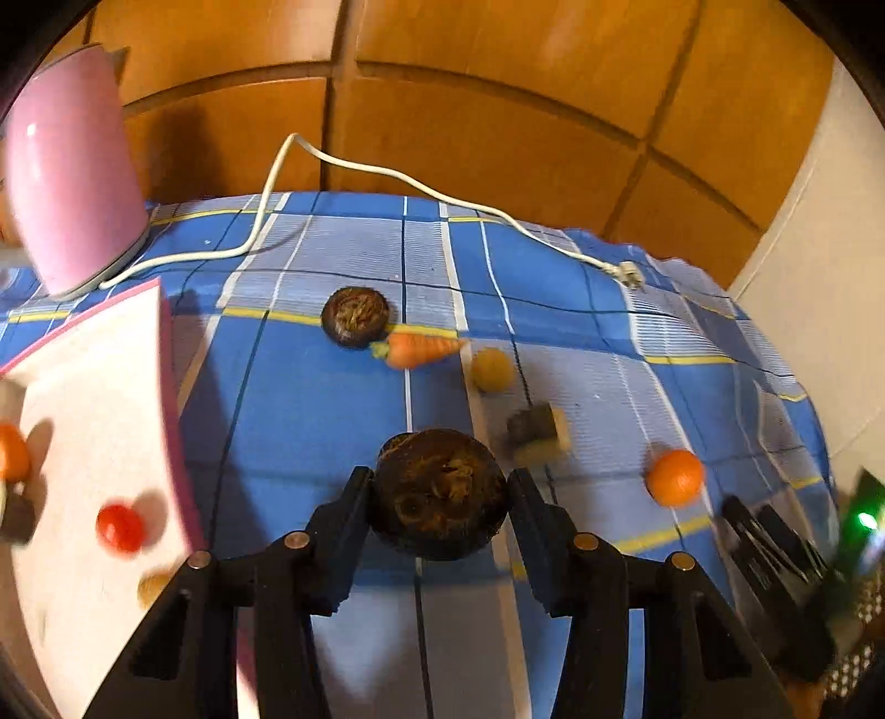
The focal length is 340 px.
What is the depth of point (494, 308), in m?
0.259
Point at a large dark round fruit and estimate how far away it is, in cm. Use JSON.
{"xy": [440, 493], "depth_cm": 9.7}
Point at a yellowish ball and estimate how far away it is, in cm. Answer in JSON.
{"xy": [493, 369], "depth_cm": 20.0}
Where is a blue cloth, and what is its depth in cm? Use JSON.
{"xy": [310, 399], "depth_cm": 17.7}
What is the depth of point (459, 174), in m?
0.349
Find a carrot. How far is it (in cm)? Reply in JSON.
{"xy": [421, 350], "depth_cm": 19.7}
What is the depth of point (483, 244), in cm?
30.6
